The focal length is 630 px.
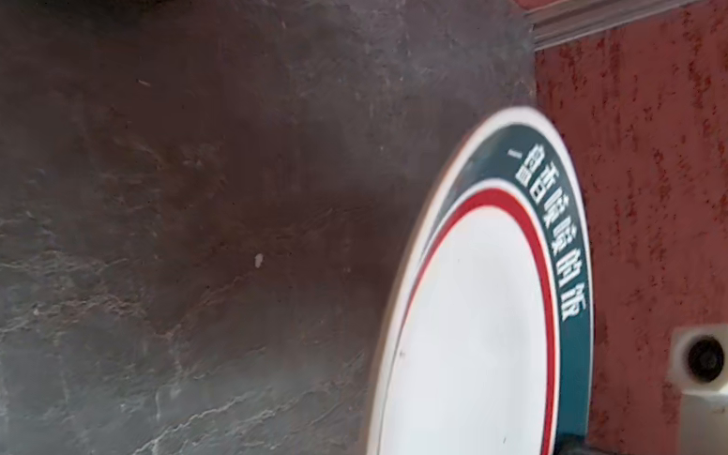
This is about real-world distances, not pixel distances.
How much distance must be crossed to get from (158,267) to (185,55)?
0.319 ft

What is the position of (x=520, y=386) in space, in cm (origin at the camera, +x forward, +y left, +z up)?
(24.1, -5.8, -5.7)

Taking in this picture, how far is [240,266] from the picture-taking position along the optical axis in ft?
1.041

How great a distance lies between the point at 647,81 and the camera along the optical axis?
749 millimetres

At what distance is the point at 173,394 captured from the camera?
27.1cm

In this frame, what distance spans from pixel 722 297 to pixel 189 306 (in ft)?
1.956

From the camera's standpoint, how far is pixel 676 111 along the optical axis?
73.0 cm

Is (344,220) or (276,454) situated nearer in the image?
(276,454)

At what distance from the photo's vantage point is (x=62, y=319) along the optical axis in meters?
0.232

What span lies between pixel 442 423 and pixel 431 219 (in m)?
0.072

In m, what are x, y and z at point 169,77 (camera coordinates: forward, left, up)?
(0.294, 0.091, 0.063)

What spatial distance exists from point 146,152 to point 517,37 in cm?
50.8

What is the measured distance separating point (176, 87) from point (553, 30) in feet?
1.961

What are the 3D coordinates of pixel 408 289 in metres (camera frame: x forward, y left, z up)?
(0.140, -0.009, -0.013)

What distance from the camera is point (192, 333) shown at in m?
0.285

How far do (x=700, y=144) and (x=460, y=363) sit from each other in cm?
61.9

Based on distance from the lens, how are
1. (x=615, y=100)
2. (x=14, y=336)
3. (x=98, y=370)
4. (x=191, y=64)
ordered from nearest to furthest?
(x=14, y=336) → (x=98, y=370) → (x=191, y=64) → (x=615, y=100)

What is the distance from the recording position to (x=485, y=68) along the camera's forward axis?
0.614 meters

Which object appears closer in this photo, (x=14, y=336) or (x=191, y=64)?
(x=14, y=336)

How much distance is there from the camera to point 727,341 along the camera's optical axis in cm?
30.1

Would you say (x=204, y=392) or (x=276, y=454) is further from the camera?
(x=276, y=454)

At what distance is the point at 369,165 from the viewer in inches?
16.93

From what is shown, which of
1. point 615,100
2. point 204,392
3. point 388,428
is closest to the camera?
point 388,428
